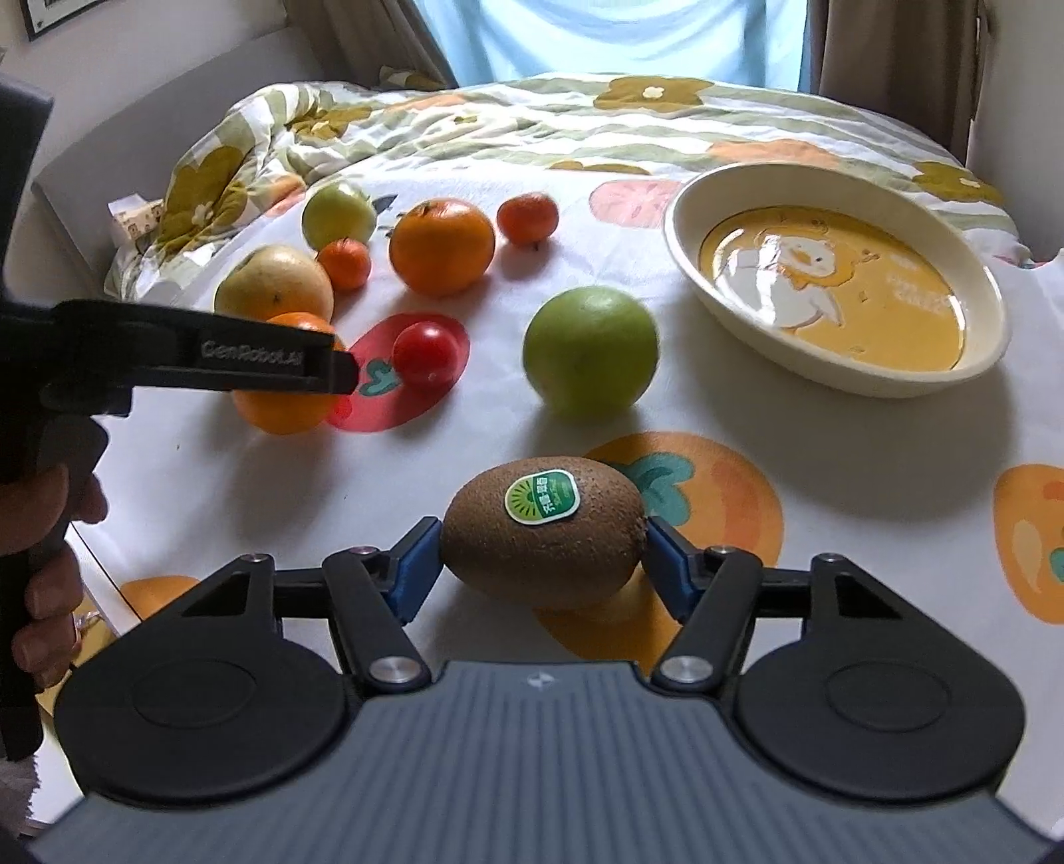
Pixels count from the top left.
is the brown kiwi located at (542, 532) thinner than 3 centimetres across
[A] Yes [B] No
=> B
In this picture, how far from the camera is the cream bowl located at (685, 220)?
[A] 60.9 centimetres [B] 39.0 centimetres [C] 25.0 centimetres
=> C
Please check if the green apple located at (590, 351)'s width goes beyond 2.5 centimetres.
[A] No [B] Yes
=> B
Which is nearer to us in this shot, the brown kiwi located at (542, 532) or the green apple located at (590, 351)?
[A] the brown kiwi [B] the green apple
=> A
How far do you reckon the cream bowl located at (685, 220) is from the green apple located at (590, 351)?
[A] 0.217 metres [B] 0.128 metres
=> B
